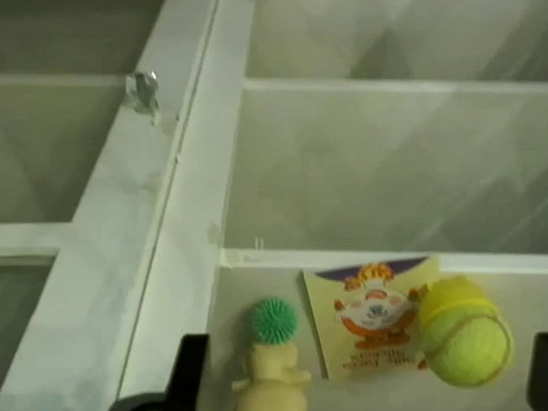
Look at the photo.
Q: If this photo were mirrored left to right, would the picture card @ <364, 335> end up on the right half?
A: no
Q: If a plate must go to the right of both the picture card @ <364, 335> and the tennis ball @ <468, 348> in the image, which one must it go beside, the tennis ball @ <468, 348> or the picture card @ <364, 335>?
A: the tennis ball
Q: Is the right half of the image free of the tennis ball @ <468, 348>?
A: no
